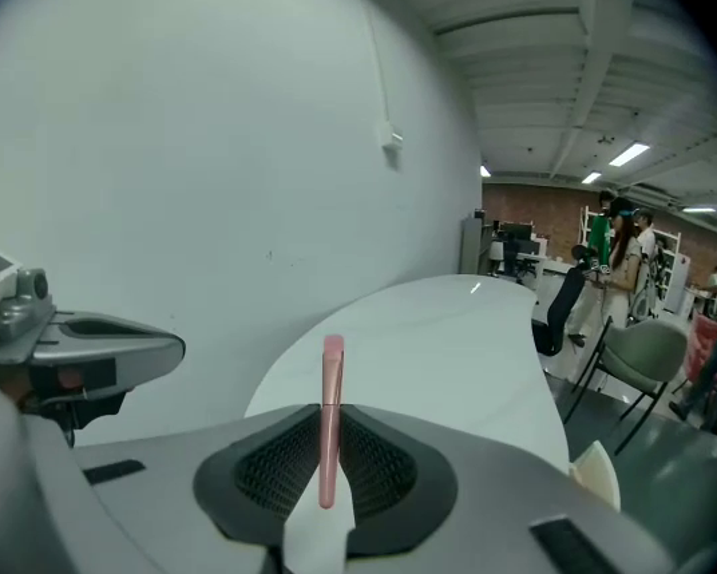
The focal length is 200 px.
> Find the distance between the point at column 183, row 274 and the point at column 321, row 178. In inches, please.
My estimate is 16.5 in.
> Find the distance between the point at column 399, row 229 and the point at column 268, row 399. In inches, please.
My estimate is 30.7 in.
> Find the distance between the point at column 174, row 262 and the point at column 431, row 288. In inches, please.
My estimate is 33.1 in.
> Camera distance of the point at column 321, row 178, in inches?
Roughly 20.6 in.
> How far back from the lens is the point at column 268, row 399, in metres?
That's 0.305 m.
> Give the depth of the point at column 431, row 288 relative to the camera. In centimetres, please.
The depth is 82.8 cm.
